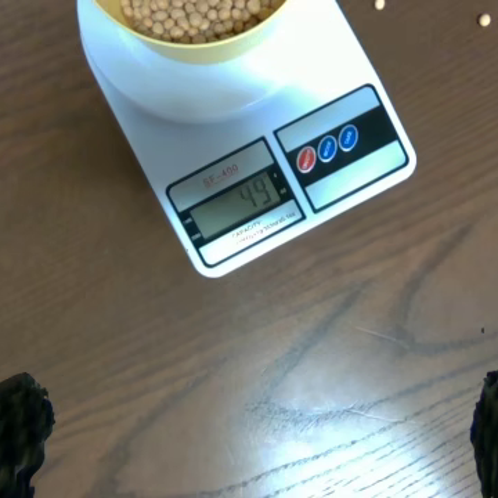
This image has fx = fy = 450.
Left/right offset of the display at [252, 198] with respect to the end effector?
Left: 8 mm.
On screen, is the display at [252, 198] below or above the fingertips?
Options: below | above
above
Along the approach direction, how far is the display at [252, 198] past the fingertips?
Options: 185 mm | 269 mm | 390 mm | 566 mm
185 mm
